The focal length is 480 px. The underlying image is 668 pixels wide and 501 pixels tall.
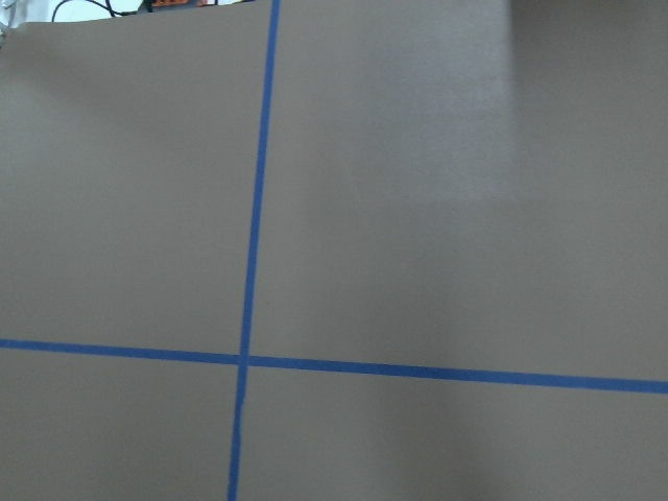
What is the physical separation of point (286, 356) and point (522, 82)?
0.348 meters

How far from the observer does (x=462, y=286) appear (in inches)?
17.39

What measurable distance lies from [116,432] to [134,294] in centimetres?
14.0

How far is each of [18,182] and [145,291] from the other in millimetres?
227

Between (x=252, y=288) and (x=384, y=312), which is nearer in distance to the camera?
(x=384, y=312)

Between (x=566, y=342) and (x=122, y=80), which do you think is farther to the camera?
(x=122, y=80)

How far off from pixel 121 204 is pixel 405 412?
1.230 ft

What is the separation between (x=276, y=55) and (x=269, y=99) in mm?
52

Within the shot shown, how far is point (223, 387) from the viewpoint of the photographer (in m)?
0.472

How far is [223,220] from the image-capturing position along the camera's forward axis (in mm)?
506

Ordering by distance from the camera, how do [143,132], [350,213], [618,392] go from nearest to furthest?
[618,392], [350,213], [143,132]

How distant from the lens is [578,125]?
1.464ft

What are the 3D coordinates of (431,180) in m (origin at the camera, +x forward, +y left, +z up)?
(0.467, -0.093, 0.067)

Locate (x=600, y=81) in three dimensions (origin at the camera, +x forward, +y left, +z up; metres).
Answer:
(0.449, -0.248, 0.156)

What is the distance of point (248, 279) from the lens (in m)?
0.488

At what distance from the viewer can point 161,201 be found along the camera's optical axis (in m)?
0.527

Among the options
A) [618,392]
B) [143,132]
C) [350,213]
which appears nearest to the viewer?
[618,392]

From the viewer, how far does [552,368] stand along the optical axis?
41.3 centimetres

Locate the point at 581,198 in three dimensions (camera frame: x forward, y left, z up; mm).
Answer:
(434, -222, 45)

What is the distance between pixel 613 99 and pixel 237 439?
1.553ft

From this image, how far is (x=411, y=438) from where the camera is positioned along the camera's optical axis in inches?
16.79

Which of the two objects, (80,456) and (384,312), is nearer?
(384,312)

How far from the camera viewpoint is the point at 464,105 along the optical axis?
1.553 ft
